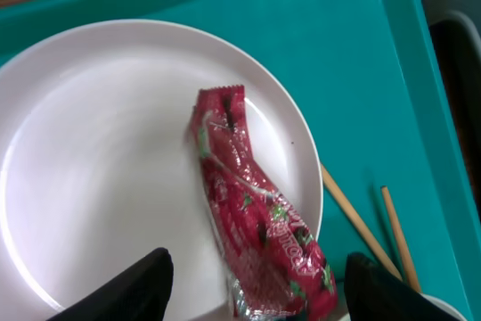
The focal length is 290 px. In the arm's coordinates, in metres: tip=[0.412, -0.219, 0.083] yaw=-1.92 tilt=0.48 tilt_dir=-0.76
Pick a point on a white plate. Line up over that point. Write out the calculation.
White plate: at (87, 187)
Going straight down, the gripper lands at: (235, 222)
Gap right in the picture ≈ -0.080 m
Gap up in the picture ≈ 0.017 m
Picture right, in the arm's axes = (cos(yaw), sin(yaw)) = (cos(-1.92), sin(-1.92)) = (-0.342, -0.940)
Picture up, in the arm's axes = (-sin(yaw), cos(yaw)) = (0.940, -0.342)
Move = gap right * picture right + gap up * picture up = -0.080 * (-0.342, -0.940) + 0.017 * (0.940, -0.342) = (0.043, 0.069) m
Goal = tip + move = (0.412, -0.219) + (0.043, 0.069) = (0.455, -0.150) m
Distance to move = sqrt(0.043^2 + 0.069^2) = 0.081 m
Lined up to begin with (within 0.02 m)? 0.081 >= 0.02, so no
